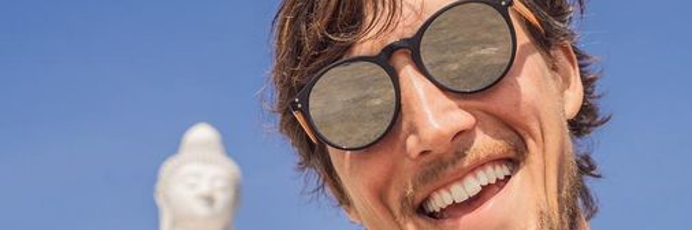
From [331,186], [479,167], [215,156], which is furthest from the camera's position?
[215,156]

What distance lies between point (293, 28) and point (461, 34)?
0.42 m

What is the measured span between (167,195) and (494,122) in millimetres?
16468

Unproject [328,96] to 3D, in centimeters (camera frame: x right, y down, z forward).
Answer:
(-3, -3, 181)

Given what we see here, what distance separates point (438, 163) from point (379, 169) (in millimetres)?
102

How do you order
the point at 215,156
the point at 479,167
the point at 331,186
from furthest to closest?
the point at 215,156, the point at 331,186, the point at 479,167

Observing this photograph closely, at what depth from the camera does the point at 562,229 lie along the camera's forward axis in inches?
67.9

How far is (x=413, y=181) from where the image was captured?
1755 mm

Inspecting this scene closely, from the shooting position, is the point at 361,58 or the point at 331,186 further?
the point at 331,186

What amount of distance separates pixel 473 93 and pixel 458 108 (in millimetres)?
32

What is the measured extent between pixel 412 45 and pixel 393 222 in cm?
28

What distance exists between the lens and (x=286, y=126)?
2.18 m

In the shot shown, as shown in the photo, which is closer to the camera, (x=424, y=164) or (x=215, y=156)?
(x=424, y=164)

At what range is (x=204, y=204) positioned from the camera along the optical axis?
17446 mm

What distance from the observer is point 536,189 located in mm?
1736

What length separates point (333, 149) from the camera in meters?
1.93

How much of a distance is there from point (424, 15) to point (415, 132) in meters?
0.19

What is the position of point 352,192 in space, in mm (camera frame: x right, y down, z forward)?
(10, 123, 1874)

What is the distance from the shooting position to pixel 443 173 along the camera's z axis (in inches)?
68.3

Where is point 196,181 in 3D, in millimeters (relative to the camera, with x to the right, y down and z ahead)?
(-2251, 998, 17679)

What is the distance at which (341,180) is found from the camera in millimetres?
2030

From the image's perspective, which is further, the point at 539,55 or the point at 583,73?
the point at 583,73

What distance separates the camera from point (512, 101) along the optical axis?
1.73 metres
